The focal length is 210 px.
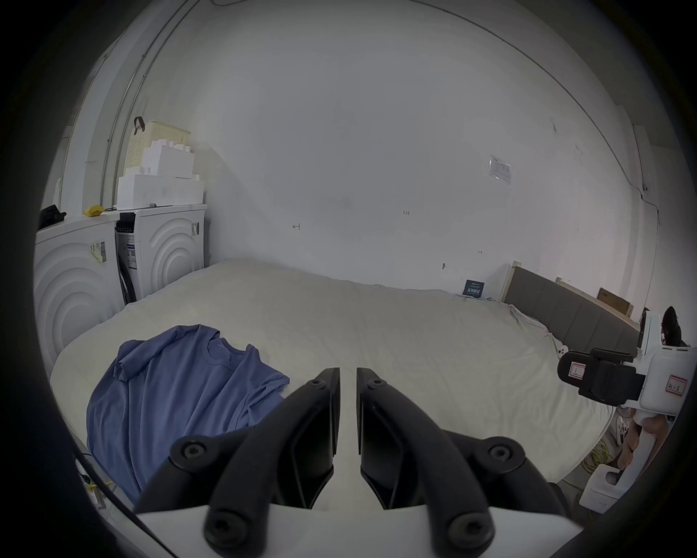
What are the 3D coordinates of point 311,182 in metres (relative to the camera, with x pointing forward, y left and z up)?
(1.125, 0.222, 0.574)

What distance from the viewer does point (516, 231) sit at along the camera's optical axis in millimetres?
1226

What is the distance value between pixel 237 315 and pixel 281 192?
0.830 metres

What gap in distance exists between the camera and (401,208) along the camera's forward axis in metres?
1.184

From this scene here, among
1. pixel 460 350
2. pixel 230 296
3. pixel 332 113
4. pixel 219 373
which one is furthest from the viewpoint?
pixel 332 113

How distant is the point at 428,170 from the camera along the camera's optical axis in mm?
1112

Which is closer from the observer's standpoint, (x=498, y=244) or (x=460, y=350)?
(x=460, y=350)

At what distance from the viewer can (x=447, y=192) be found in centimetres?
115.3

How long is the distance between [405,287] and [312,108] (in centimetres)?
130.9

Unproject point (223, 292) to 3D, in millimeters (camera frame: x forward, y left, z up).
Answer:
(734, 505, -54)

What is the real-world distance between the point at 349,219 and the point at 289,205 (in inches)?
14.79

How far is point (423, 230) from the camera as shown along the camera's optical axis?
122.6 centimetres

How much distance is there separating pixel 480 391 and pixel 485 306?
0.844m

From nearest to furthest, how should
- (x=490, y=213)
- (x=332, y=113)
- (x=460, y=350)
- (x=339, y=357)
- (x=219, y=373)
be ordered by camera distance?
(x=219, y=373) → (x=339, y=357) → (x=460, y=350) → (x=332, y=113) → (x=490, y=213)

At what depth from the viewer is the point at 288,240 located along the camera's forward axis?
1226 millimetres

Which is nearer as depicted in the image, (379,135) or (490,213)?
(379,135)

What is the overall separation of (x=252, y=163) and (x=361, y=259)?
3.047ft

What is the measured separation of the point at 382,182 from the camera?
3.717 ft

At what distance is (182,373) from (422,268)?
1.320 meters

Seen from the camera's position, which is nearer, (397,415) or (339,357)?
(397,415)

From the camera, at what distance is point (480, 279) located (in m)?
1.335

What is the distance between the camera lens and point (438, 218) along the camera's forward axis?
1.204m

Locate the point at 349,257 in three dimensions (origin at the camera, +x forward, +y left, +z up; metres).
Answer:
(1.265, 0.000, 0.137)
